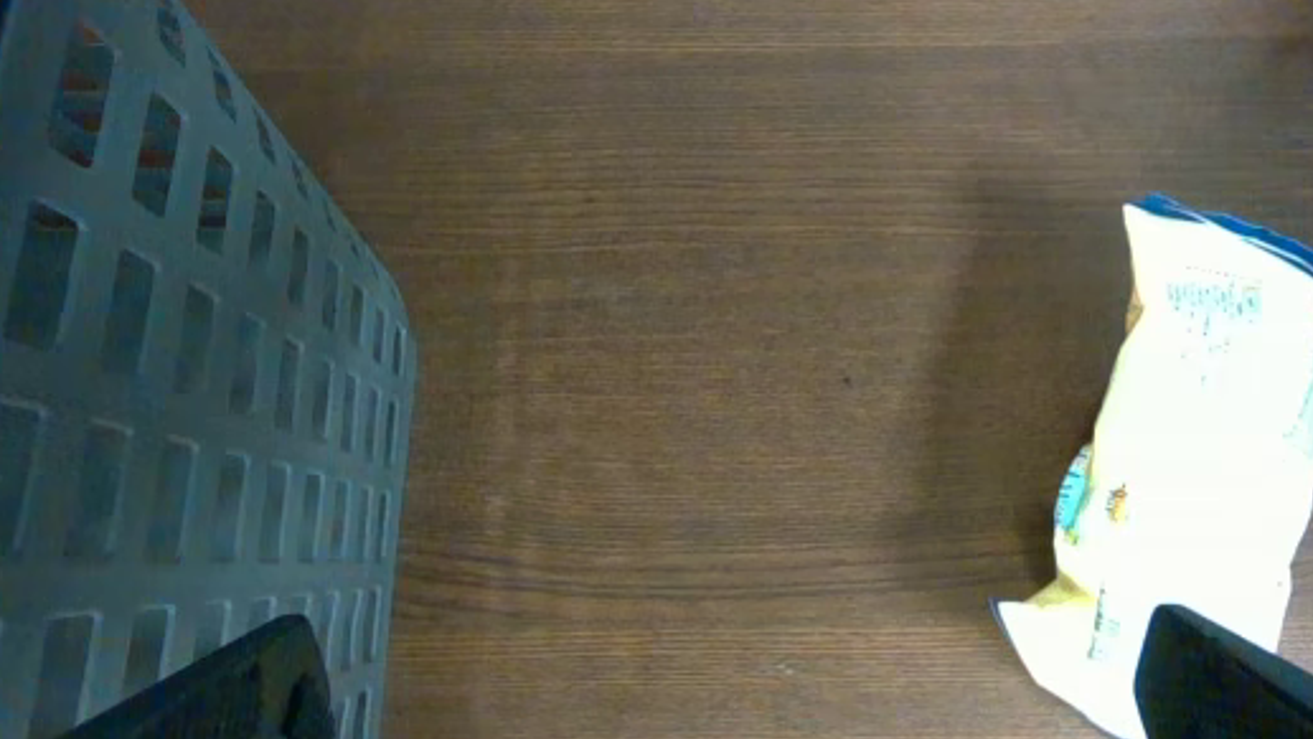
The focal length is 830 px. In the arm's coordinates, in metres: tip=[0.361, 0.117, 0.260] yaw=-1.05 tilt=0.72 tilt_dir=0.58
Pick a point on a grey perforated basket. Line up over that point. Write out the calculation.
Grey perforated basket: at (171, 354)
Where the gripper would land: (763, 607)
Error right in the image ≈ -0.130 m
Error up in the image ≈ 0.056 m
Image right, in the arm's axes = (cos(yaw), sin(yaw)) = (cos(-1.05), sin(-1.05)) = (0.498, -0.867)
Image up, in the arm's axes = (-sin(yaw), cos(yaw)) = (0.867, 0.498)
Move = error right × image right + error up × image up = -0.130 × (0.498, -0.867) + 0.056 × (0.867, 0.498) = (-0.016, 0.141) m
Target = tip + move = (0.361, 0.117) + (-0.016, 0.141) = (0.345, 0.258) m
Length of the move = √((-0.016)² + 0.141²) = 0.142 m
Lined up before moving (within 0.02 m)? 0.142 ≥ 0.02, so no
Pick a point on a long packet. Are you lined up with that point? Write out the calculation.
Long packet: at (1187, 488)
Where the gripper would land: (763, 607)
Error right in the image ≈ 0.162 m
Error up in the image ≈ 0.045 m
Image right, in the arm's axes = (cos(yaw), sin(yaw)) = (cos(-1.05), sin(-1.05)) = (0.498, -0.867)
Image up, in the arm's axes = (-sin(yaw), cos(yaw)) = (0.867, 0.498)
Move = error right × image right + error up × image up = 0.162 × (0.498, -0.867) + 0.045 × (0.867, 0.498) = (0.120, -0.118) m
Target = tip + move = (0.361, 0.117) + (0.120, -0.118) = (0.481, -0.001) m
Length of the move = √(0.120² + (-0.118)²) = 0.168 m
Lined up (within 0.02 m)? 0.168 ≥ 0.02, so no
